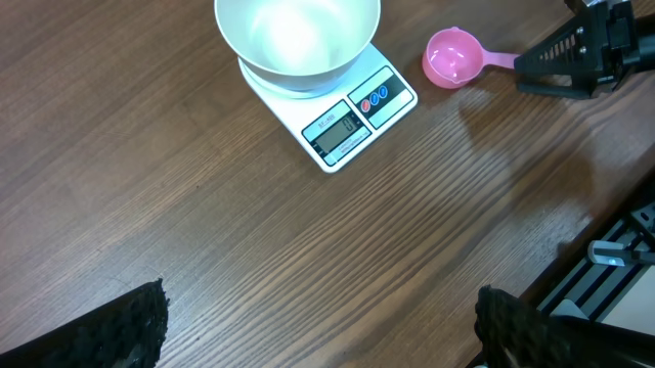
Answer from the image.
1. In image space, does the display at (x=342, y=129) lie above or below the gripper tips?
above
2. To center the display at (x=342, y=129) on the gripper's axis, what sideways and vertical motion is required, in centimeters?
1.6 cm to the right and 4.2 cm down
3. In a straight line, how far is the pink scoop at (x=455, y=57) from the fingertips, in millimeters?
412 mm
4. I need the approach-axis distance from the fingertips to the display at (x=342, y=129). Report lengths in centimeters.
31.3 cm
